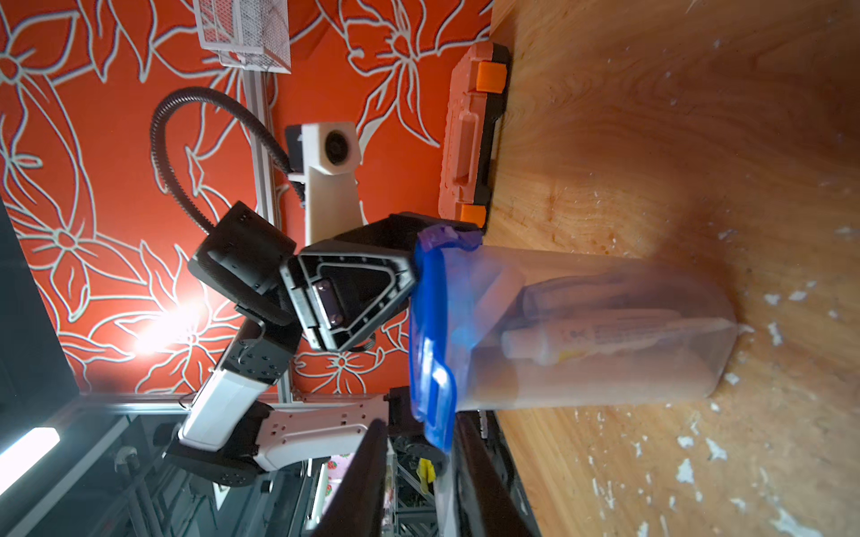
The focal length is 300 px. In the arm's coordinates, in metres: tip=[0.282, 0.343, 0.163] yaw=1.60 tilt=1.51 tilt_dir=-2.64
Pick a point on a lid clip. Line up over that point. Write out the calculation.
Lid clip: pixel (438, 419)
Where the gripper would land: (819, 447)
Error right in the image ≈ -0.030 m
Error up in the image ≈ 0.010 m
Image right, in the arm's axes = (cos(yaw), sin(yaw)) = (cos(1.60), sin(1.60)) = (-0.029, 1.000)
Image up, in the arm's axes = (-sin(yaw), cos(yaw)) = (-1.000, -0.029)
Move = error right * image right + error up * image up = -0.030 * (-0.029, 1.000) + 0.010 * (-1.000, -0.029) = (-0.009, -0.030) m
Target = tip + move = (0.282, 0.343) + (-0.009, -0.030) = (0.273, 0.313) m
Distance to move = sqrt((-0.009)^2 + (-0.030)^2) = 0.031 m
Lined up before the move (within 0.02 m)? 0.031 >= 0.02, so no
